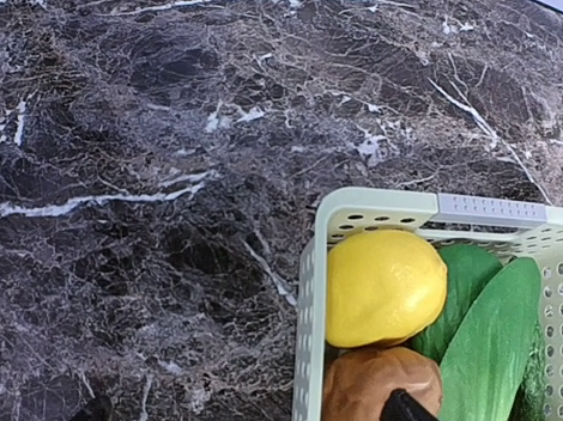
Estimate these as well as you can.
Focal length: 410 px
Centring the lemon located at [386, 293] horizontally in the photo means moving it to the left.
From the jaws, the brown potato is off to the right as seen in the photo.
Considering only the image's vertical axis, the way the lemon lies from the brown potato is up.
